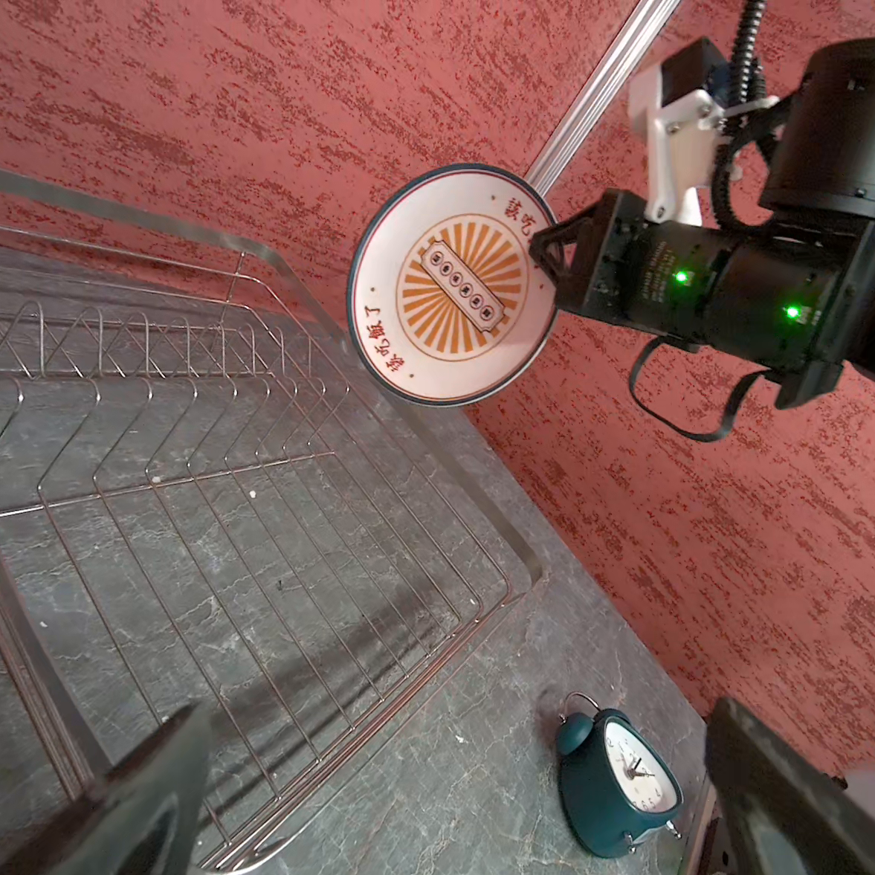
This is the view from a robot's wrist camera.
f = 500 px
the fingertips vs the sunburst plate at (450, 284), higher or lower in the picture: lower
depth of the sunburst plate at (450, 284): 40.5 centimeters
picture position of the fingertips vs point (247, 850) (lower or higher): higher
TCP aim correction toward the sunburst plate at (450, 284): left by 0.1 centimeters / up by 1.3 centimeters
